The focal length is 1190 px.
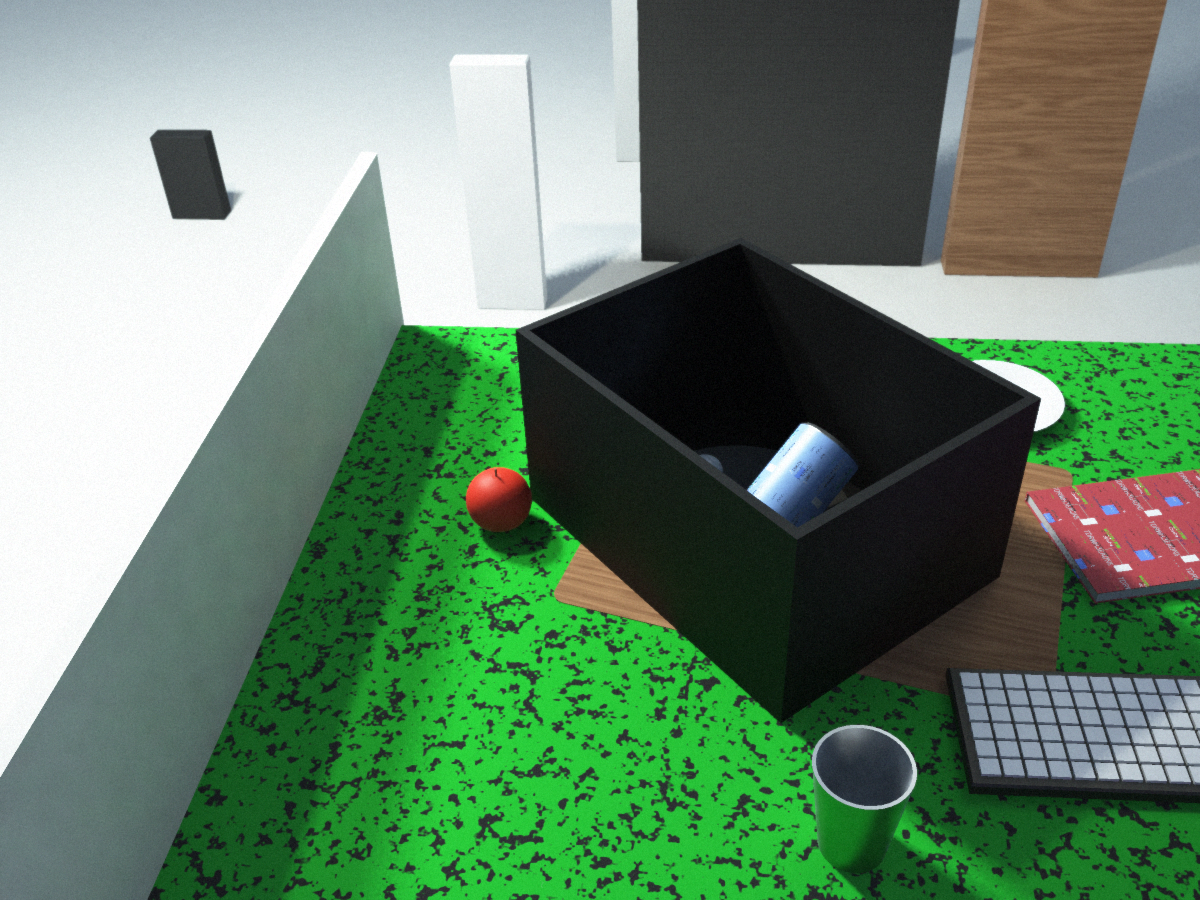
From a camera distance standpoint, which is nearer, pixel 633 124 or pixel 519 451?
pixel 519 451

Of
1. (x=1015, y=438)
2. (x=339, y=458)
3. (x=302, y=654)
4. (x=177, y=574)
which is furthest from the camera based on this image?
(x=339, y=458)

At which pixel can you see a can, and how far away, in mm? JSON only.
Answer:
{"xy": [805, 474], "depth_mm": 1181}

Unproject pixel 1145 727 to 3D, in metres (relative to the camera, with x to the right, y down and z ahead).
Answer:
(0.470, 0.239, 1.021)

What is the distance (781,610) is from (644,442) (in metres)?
0.194

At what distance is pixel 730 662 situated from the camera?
1.089 m

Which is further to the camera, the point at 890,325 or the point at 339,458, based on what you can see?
the point at 339,458

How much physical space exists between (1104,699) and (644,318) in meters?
0.583

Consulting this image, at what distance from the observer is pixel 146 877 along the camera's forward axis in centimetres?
94.0

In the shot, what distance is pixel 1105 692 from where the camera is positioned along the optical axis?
105.3 cm

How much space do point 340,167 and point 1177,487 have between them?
119.96 inches

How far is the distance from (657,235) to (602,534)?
81.76 inches

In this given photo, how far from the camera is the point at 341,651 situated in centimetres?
114.6

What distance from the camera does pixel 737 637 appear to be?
1.060m

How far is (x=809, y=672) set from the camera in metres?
1.043

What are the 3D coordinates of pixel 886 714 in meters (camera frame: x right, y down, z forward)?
(0.257, 0.237, 1.062)

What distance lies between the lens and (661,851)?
3.149 ft

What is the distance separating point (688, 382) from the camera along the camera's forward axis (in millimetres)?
1368
